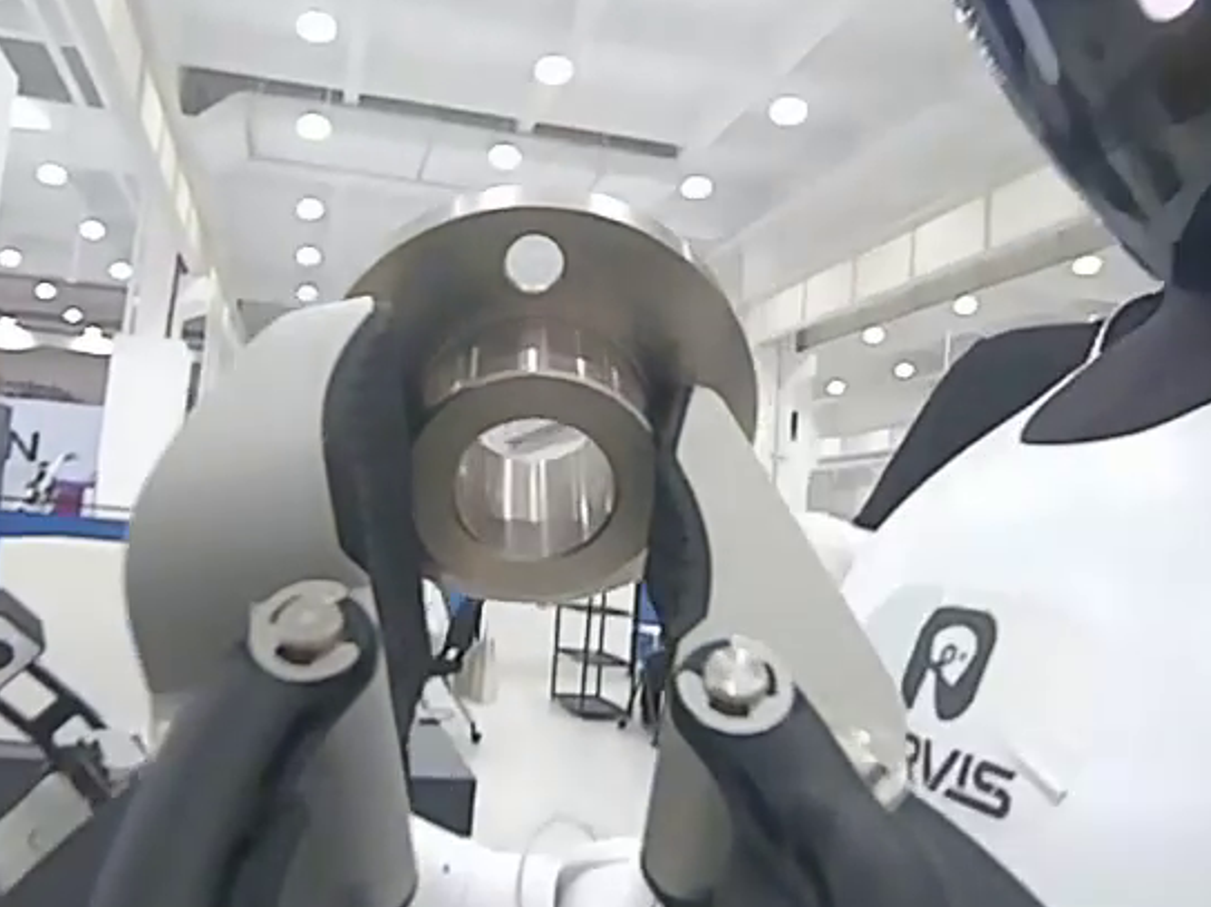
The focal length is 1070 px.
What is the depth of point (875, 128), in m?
7.175
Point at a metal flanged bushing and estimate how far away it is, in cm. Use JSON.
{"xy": [543, 328], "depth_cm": 12.8}
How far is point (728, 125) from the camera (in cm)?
733.7
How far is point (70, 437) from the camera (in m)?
7.467
